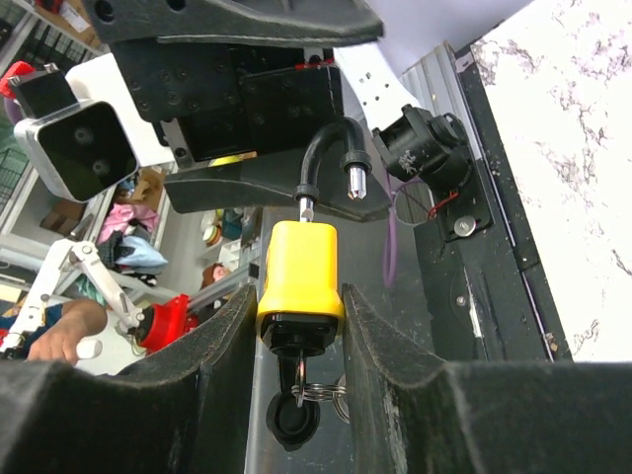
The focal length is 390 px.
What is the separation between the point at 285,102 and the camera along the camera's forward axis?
19.4 cm

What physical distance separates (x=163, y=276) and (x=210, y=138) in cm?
233.0

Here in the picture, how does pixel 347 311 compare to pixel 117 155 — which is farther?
pixel 117 155

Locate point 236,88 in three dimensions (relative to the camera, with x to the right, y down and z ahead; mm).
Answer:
(-40, -73, 187)

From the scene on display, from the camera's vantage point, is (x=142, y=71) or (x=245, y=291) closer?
(x=245, y=291)

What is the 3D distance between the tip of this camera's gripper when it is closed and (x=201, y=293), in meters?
0.868

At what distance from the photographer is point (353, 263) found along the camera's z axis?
648 millimetres

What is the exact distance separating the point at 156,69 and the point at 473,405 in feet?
0.618

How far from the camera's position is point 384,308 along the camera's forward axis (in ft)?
1.856

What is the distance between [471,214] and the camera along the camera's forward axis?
0.517m

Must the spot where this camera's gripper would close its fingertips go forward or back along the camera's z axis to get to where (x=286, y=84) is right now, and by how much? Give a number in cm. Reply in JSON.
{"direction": "forward", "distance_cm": 4.0}

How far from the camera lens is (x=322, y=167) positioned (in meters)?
0.175

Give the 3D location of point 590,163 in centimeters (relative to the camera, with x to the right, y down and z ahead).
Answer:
(30.9, -8.6, 43.6)

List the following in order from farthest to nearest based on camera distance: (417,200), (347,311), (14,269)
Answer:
(14,269) → (417,200) → (347,311)

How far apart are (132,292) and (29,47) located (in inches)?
58.74

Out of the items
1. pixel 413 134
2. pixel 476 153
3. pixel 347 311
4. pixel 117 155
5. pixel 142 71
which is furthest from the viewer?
pixel 476 153

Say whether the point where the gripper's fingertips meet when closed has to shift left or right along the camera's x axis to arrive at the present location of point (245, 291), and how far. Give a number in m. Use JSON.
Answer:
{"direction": "left", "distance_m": 0.018}

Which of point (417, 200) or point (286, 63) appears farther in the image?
point (417, 200)

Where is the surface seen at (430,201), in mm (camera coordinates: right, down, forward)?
(167, -56, 581)

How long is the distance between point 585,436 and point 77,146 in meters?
0.223

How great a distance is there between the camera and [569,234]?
42.5cm

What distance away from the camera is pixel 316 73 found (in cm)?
18.8

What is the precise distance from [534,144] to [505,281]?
0.607 feet

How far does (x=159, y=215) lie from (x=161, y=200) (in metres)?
0.104

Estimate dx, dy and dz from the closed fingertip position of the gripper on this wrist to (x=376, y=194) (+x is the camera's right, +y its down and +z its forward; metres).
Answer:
(0.029, -0.038, 0.008)

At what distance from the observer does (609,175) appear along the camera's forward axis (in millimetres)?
417

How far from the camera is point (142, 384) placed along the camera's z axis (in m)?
0.047
